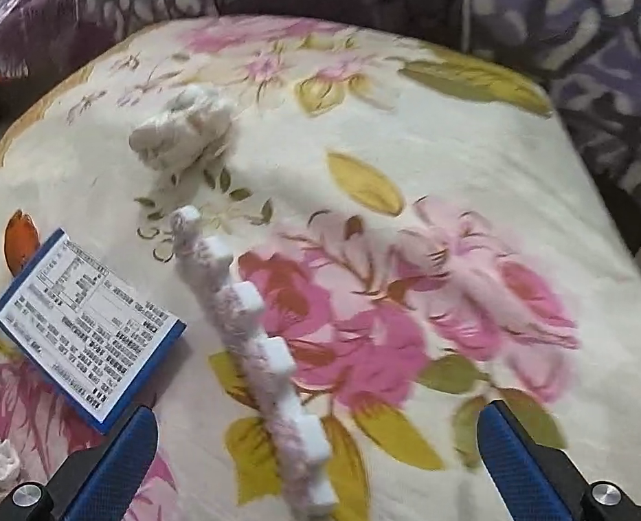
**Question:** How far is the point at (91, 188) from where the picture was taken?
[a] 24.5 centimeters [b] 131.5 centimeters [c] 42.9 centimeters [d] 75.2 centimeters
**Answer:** [a]

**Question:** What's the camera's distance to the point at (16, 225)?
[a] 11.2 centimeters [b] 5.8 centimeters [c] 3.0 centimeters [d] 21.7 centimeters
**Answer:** [d]

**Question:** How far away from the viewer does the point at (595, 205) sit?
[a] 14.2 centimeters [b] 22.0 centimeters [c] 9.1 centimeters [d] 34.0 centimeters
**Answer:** [b]

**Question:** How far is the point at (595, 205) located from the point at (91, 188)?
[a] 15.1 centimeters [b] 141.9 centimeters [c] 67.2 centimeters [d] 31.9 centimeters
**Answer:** [d]

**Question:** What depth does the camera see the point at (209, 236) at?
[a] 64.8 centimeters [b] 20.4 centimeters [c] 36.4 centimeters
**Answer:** [b]

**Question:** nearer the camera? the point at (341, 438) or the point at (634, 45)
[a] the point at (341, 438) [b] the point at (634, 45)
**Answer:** [a]

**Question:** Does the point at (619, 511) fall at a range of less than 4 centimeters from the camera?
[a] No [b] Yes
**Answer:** [a]

